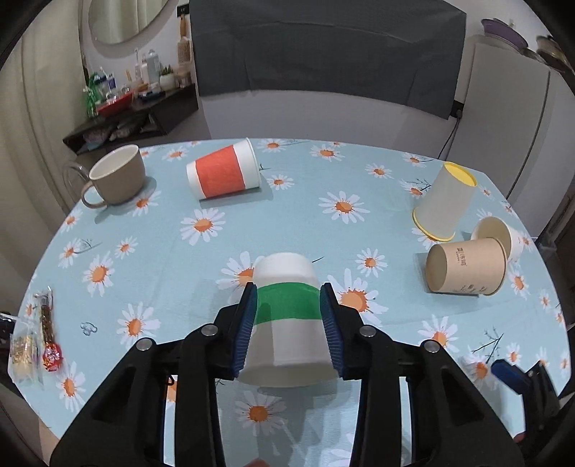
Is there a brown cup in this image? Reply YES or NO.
YES

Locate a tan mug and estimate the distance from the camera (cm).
(114, 176), 24.9 cm

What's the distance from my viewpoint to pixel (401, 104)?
Around 75.1 cm.

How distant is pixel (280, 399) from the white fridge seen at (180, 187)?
I can't answer that: there isn't a white fridge in the photo.

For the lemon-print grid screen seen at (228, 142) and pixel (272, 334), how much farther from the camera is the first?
I can't tell, because I don't see any lemon-print grid screen.

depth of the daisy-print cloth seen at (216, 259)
Roughly 23.0 cm from the viewpoint.

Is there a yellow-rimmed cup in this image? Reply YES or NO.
YES

